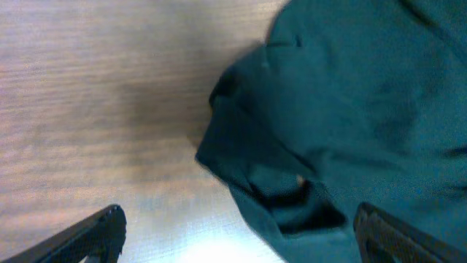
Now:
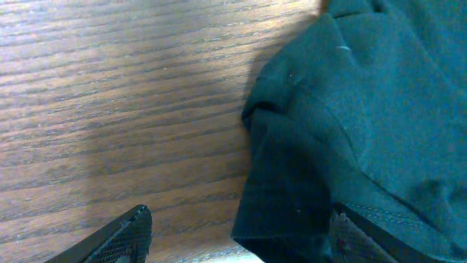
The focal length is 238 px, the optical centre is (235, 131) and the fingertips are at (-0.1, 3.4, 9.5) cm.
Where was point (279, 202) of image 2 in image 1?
[222, 143]
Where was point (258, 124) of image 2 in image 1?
[216, 103]
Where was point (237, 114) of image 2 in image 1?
[207, 98]
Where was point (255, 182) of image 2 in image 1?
[211, 130]
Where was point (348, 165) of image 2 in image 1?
[263, 129]
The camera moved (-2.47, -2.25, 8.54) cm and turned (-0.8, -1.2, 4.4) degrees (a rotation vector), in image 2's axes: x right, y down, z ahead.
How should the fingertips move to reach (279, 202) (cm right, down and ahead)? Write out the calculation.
In image 1: (222, 143)
Lens distortion: small
Corrected for the turn = (222, 143) rotated by (0.8, 1.2, -4.4) degrees = (228, 140)
Parallax in y = 140 − 202 = -62 px
Pixels from centre = 140 − 131 = 9 px
Depth = (focal length × move down − pixels from centre × move ahead) ÷ parallax = (238 × (-2.25) − 9 × 8.54) ÷ (-62) = (-535.5 − 76.86) ÷ (-62) = -612.36 ÷ (-62) = 9.9 cm
Right of the camera = (x − centre x) × depth ÷ focal length = (279 − 235) × 9.9 ÷ 238 = 1.8 cm
Down from the camera = (y − centre y) × depth ÷ focal length = (202 − 131) × 9.9 ÷ 238 = 3.0 cm
From the fingertips = (right, down, depth) − fingertips = (1.8, 3.0, 9.9) − (-0.1, 3.4, 9.5) = (1.9, -0.4, 0.4) cm
Is that point where the fingertips would close? maybe
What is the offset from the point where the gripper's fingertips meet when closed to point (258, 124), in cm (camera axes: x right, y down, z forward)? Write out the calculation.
In image 1: (216, 103)
Lens distortion: small
Corrected for the turn = (216, 103) rotated by (0.8, 1.2, -4.4) degrees = (219, 101)
Parallax in x = 219 − 258 = -39 px
Pixels from centre = 219 − 235 = -16 px
Depth = (focal length × move right − pixels from centre × move ahead) ÷ parallax = (238 × (-2.47) − (-16) × 8.54) ÷ (-39) = (-587.86 − (-136.64)) ÷ (-39) = -451.22 ÷ (-39) = 11.6 cm
Right of the camera = (x − centre x) × depth ÷ focal length = (258 − 235) × 11.6 ÷ 238 = 1.1 cm
Down from the camera = (y − centre y) × depth ÷ focal length = (124 − 131) × 11.6 ÷ 238 = -0.3 cm
From the fingertips = (right, down, depth) − fingertips = (1.1, -0.3, 11.6) − (-0.1, 3.4, 9.5) = (1.2, -3.7, 2.1) cm
Is that point where the fingertips would close? no
